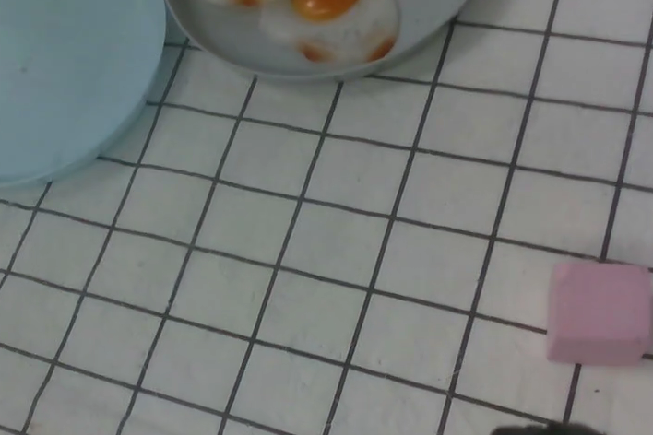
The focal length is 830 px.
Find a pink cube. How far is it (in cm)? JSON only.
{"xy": [600, 292], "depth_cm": 34.2}
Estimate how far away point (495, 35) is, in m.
0.443
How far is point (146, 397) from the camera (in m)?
0.412
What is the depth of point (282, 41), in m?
0.465
